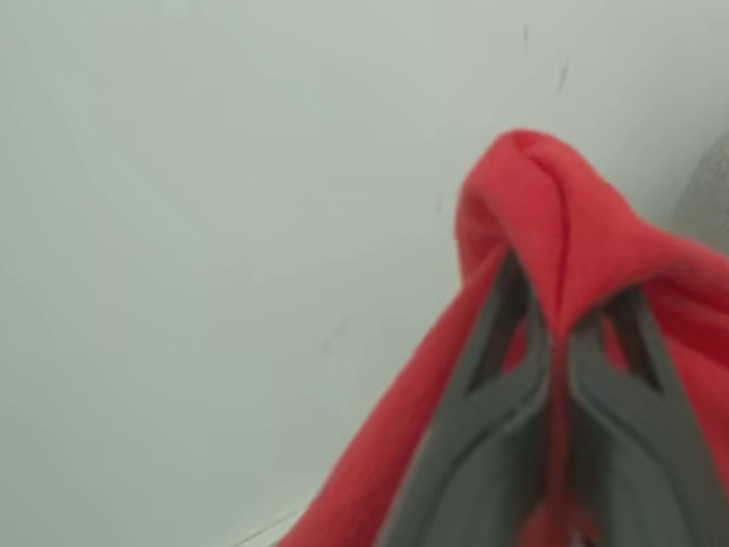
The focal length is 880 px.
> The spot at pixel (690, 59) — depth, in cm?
66.7 cm
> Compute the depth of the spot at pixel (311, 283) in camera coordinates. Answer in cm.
59.7 cm
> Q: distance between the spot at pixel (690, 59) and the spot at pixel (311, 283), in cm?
35.8 cm
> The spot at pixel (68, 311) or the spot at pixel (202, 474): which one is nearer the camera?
the spot at pixel (68, 311)
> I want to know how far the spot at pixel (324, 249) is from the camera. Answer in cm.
58.8 cm
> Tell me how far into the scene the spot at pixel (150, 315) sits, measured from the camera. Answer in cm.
55.5 cm
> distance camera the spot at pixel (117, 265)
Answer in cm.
53.1 cm
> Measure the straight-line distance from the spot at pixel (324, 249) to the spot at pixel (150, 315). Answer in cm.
11.3 cm
